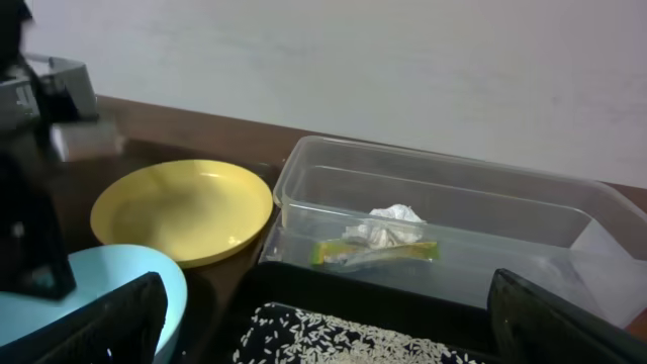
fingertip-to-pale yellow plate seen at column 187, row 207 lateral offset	left 15.5cm
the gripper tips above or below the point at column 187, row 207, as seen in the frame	below
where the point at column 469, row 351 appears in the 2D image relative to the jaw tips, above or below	below
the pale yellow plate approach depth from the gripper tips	25.7cm
